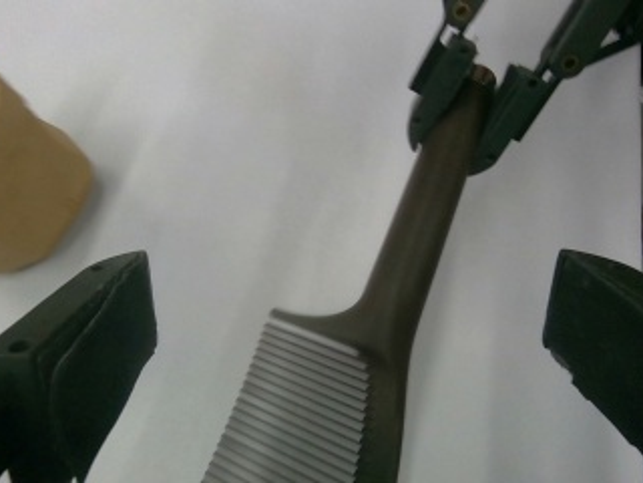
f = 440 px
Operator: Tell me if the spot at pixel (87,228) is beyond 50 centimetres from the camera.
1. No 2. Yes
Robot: 1
